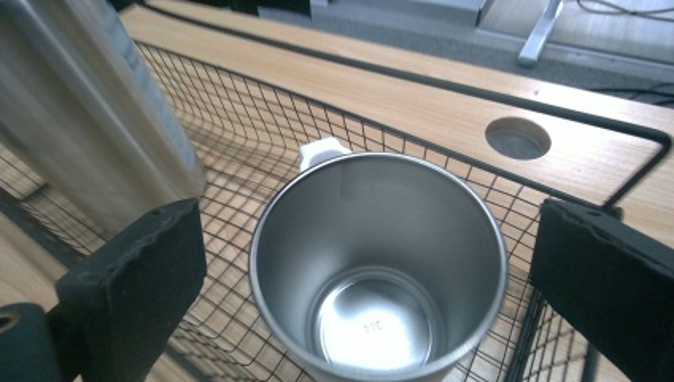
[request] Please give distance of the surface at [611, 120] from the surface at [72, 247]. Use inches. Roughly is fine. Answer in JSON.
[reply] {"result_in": 17}
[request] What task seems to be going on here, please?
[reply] Reaching for or placing a metal cup
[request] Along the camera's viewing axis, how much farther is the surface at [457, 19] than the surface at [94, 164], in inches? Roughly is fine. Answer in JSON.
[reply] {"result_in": 55}
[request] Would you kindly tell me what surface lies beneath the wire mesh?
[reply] A light wood-coloured surface
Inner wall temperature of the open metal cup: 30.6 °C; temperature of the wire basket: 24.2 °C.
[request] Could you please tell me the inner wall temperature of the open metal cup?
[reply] 30.6 °C
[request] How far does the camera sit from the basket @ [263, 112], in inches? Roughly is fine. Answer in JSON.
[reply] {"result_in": 13}
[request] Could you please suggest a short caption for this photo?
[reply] Looking down into a shiny metal cup
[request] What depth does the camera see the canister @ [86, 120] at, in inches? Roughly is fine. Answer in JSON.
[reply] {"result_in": 7}
